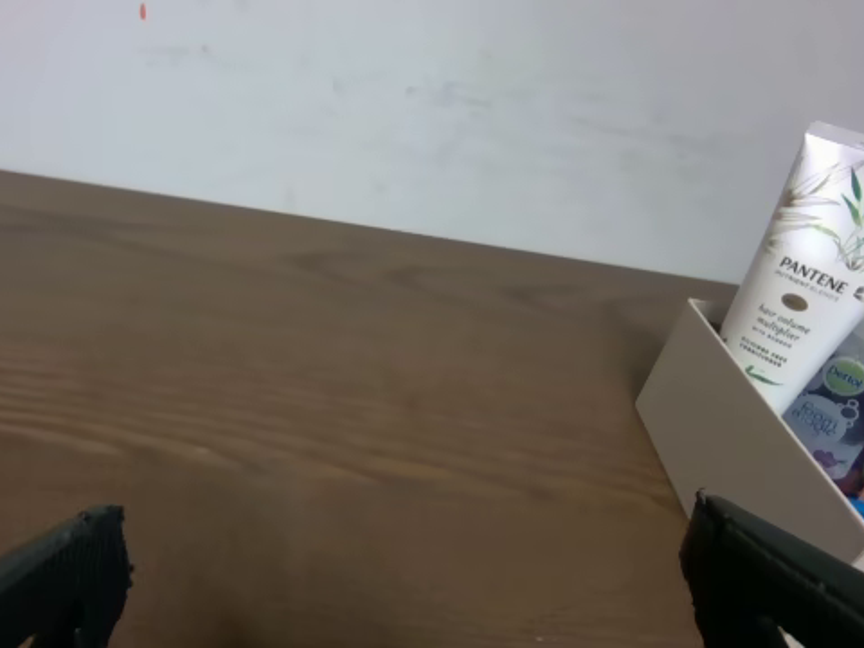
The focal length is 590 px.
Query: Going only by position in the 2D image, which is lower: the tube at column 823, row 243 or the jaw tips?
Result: The jaw tips
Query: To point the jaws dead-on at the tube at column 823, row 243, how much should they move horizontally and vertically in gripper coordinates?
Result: Right 8.7 in and down 0.8 in
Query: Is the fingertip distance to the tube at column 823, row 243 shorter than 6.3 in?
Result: Nope
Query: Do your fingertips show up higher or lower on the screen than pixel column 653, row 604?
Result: Higher
